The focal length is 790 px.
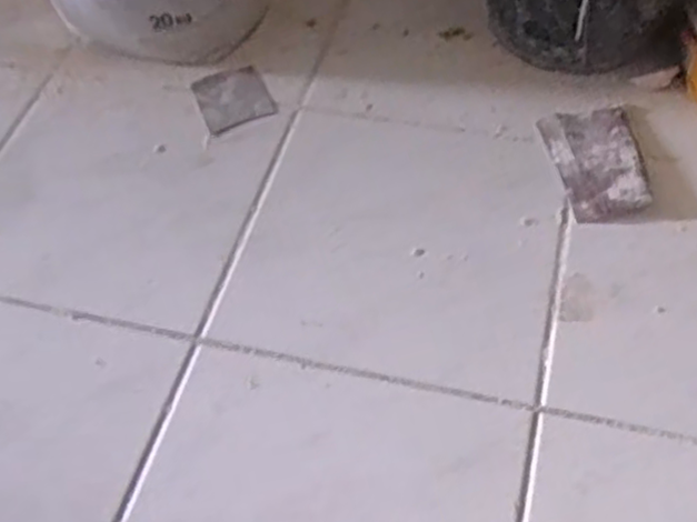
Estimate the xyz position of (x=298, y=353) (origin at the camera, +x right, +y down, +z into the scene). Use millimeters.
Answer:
(-44, 81, 694)

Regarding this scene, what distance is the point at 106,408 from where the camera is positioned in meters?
0.677

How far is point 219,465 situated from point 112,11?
53.3 centimetres

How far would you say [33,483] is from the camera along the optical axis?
633 mm

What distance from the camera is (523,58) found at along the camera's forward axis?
88.8 cm

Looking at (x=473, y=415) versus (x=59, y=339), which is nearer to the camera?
(x=473, y=415)

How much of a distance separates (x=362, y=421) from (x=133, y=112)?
45.8cm

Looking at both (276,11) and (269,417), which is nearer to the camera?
(269,417)

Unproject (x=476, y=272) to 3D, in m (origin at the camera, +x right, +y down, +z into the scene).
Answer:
(0.118, 0.011, 0.726)

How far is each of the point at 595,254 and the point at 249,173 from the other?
357mm

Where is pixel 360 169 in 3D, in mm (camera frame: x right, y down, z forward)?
(13, -94, 812)

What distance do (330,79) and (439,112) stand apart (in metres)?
0.141

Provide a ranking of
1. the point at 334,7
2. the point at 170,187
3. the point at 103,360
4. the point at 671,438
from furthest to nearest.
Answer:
1. the point at 334,7
2. the point at 170,187
3. the point at 103,360
4. the point at 671,438

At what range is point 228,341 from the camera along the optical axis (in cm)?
70.7

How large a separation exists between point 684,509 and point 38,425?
518 millimetres

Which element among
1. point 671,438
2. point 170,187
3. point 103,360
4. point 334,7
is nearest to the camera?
point 671,438

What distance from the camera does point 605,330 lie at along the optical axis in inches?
26.84

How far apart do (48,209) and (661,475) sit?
63.4 centimetres

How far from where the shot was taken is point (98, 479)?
636 millimetres

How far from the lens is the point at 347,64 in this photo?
2.996 feet

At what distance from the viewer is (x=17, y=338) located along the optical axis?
725mm

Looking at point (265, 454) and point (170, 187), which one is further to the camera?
point (170, 187)

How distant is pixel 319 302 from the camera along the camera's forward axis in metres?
0.727
